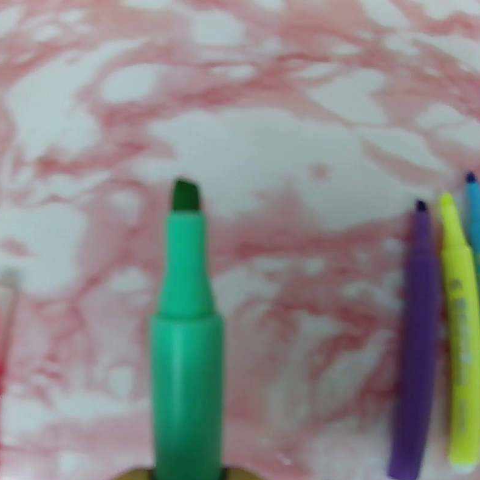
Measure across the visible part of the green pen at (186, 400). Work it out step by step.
Physical span ≈ 1.3 cm
Opposite edges: (152, 400), (222, 400)
Span in the image = 222 - 152 = 70 px
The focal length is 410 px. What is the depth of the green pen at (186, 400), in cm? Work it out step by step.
Depth = focal length * physical span / span in the image = 410 * 1.3 / 70 = 7.6 cm
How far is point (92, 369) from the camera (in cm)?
16.7
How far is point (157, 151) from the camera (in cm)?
17.5
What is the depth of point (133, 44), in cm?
18.6
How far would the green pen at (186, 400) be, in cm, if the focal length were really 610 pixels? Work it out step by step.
Depth = focal length * physical span / span in the image = 610 * 1.3 / 70 = 11.3 cm
